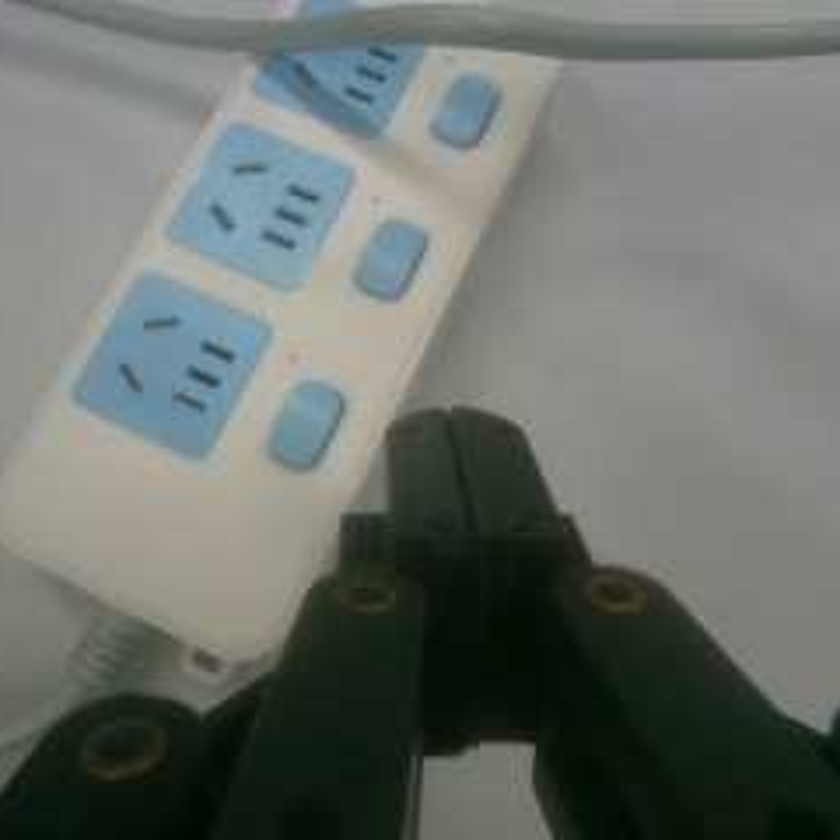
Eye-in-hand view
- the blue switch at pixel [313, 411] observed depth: 16.2 cm
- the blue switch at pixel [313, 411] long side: 1.9 cm
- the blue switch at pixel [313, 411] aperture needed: 1.2 cm
